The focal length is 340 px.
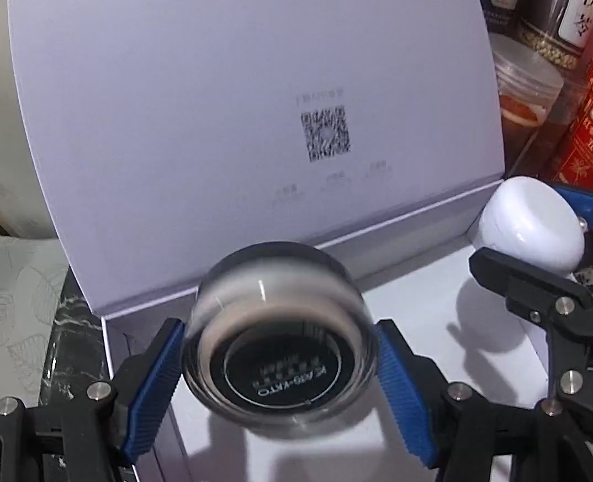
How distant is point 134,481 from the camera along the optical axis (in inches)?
5.09

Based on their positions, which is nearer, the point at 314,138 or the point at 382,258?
the point at 314,138

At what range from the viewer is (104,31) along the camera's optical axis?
0.088 meters

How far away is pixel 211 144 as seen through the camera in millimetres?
114

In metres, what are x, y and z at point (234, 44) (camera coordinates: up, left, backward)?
(0.070, 0.021, -0.105)

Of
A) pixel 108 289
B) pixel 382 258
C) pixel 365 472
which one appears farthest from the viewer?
pixel 382 258

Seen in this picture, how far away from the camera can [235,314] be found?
0.094m

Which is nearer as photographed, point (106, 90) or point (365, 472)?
point (106, 90)

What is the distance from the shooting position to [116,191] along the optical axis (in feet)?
0.355

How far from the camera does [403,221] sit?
6.05 inches

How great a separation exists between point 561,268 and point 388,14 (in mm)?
125

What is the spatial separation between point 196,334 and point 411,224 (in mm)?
113

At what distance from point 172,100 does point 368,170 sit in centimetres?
8.2

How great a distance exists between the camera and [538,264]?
0.104 meters

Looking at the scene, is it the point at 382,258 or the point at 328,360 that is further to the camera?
the point at 382,258

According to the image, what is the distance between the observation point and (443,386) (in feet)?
0.252

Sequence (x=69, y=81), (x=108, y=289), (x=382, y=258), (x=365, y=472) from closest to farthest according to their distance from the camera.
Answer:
(x=69, y=81)
(x=108, y=289)
(x=365, y=472)
(x=382, y=258)

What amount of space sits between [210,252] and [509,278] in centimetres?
11.4

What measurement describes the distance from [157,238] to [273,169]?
1.99 inches

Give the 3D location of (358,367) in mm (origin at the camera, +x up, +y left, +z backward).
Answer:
(-39, -19, -98)

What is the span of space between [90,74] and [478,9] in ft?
0.608

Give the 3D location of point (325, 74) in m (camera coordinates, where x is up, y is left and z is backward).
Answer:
(0.063, -0.012, -0.119)

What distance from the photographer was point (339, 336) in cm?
9.9
